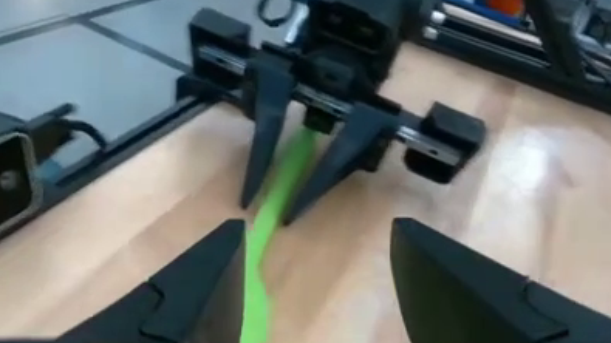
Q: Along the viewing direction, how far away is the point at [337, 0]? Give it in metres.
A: 0.253m
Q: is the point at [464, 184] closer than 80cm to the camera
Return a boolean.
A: True
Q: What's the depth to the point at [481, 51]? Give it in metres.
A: 0.495m
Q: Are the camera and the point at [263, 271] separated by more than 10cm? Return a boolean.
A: True
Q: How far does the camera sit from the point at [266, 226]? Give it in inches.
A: 10.0in
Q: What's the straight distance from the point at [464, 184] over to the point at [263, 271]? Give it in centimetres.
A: 15.9cm
